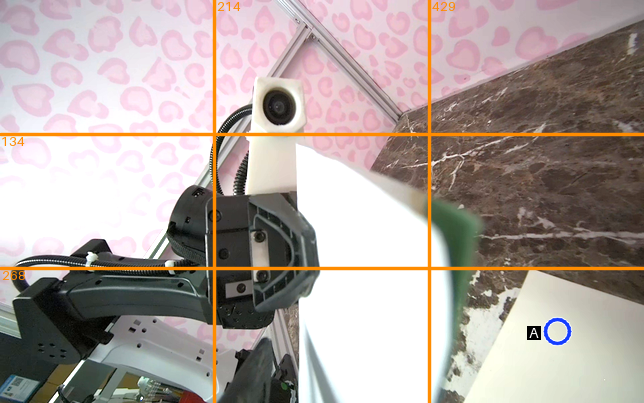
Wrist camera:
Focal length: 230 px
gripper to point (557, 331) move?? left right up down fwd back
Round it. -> 22 cm to the right / 11 cm down / 7 cm forward.
